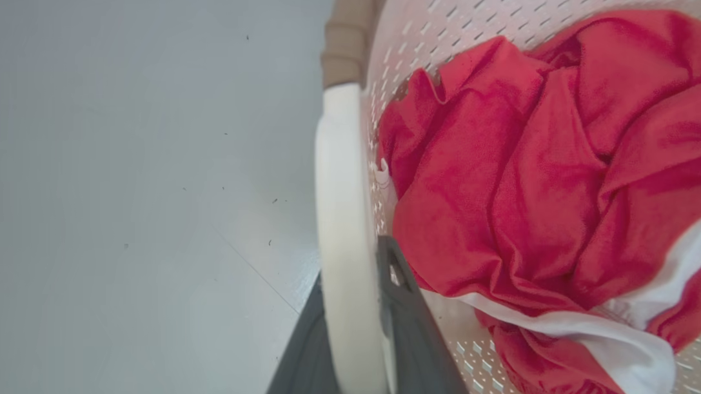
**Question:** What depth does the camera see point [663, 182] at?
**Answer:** 0.130 meters

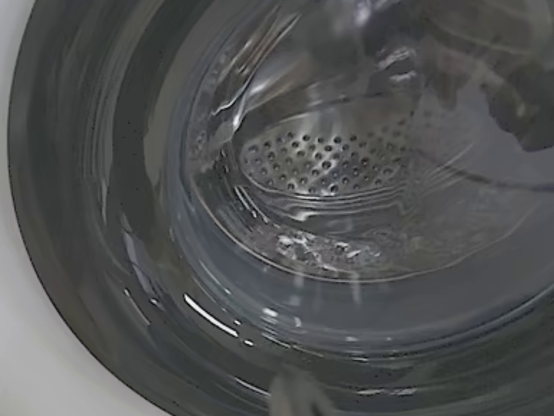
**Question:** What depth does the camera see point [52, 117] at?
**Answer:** 0.459 meters

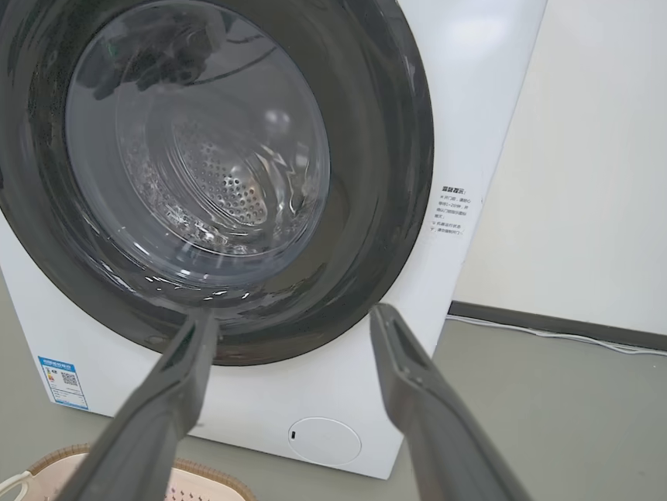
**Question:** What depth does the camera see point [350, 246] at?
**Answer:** 0.411 meters

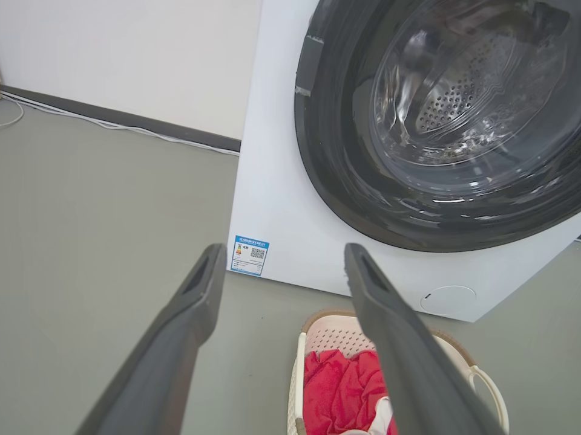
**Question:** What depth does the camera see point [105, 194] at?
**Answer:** 0.821 meters

